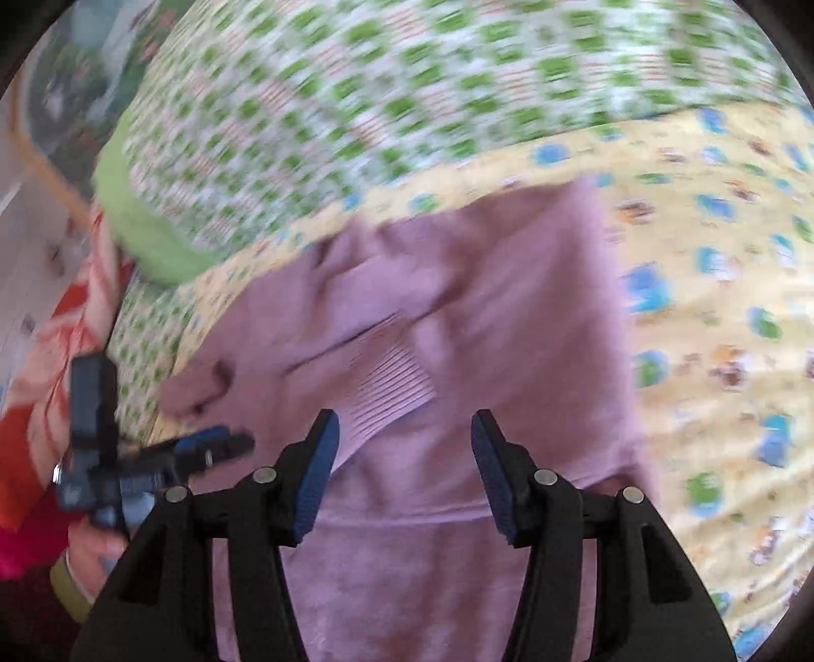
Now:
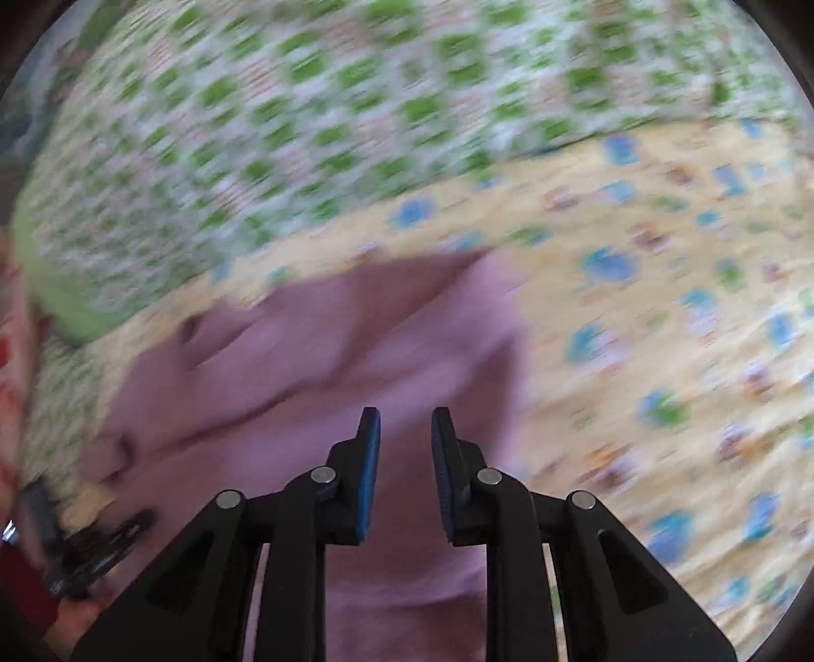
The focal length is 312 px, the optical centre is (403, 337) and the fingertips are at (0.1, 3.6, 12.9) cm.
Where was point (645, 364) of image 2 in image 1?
[753, 281]
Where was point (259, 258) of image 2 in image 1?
[397, 187]
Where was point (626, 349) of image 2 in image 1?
[739, 268]
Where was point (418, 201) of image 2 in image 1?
[554, 145]
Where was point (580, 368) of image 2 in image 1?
[708, 276]
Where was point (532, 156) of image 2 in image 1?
[643, 119]
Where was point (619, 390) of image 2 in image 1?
[736, 299]
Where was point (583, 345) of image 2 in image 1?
[709, 260]
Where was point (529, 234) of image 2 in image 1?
[652, 177]
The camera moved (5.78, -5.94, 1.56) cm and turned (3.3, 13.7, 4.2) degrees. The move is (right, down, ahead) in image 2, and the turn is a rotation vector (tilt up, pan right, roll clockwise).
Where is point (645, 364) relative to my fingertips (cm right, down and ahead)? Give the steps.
Match in image 1: (753, 281)
Lens distortion: too large to triangulate
Depth ≈ 13.9 cm
Right of the camera ≈ 14.0 cm
Down from the camera ≈ 1.6 cm
Offset = (right, down, depth) − fingertips = (14.0, 1.6, 13.9) − (0.1, 3.6, 12.9) = (13.9, -2.0, 1.0) cm
Between the fingers? no
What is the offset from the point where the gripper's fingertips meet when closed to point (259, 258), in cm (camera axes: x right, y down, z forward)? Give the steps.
Match in image 1: (397, 187)
Lens distortion: too large to triangulate
Depth ≈ 29.6 cm
Right of the camera ≈ -15.2 cm
Down from the camera ≈ -8.3 cm
Offset = (right, down, depth) − fingertips = (-15.2, -8.3, 29.6) − (0.1, 3.6, 12.9) = (-15.3, -11.9, 16.7) cm
Between the fingers? no
